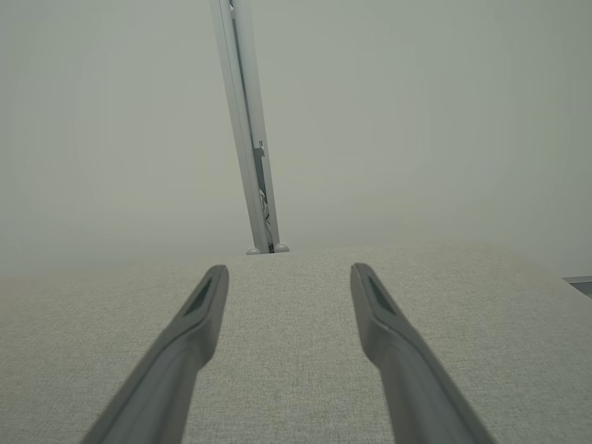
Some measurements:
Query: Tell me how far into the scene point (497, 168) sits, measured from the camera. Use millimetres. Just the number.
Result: 738
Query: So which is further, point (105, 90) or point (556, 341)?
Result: point (105, 90)
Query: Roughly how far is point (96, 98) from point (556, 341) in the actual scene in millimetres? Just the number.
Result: 886
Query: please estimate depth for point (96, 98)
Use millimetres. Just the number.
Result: 677
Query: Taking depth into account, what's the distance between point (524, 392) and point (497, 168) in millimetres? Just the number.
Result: 654
